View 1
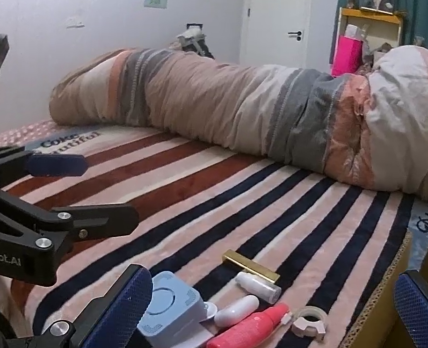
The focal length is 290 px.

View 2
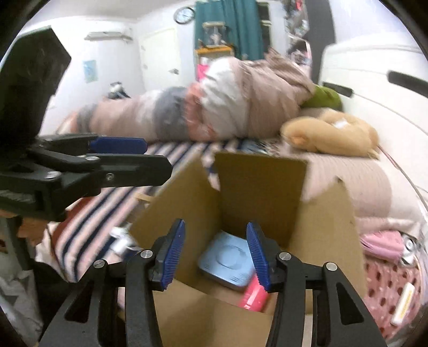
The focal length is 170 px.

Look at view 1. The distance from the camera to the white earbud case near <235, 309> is 29.8 centimetres.
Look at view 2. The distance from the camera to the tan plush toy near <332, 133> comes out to 34.3 centimetres.
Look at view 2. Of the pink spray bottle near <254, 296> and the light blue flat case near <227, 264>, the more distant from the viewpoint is the light blue flat case.
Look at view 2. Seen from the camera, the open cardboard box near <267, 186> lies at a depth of 21.3 centimetres.
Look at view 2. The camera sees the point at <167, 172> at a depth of 10.1 centimetres.
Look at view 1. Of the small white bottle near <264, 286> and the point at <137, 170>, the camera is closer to the small white bottle near <264, 286>.
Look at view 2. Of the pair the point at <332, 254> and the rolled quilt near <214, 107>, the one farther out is the rolled quilt near <214, 107>.
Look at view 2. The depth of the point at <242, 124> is 59.9 centimetres.
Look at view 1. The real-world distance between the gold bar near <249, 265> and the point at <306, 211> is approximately 21.1 centimetres.
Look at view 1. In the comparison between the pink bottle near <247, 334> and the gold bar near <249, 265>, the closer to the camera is the pink bottle.
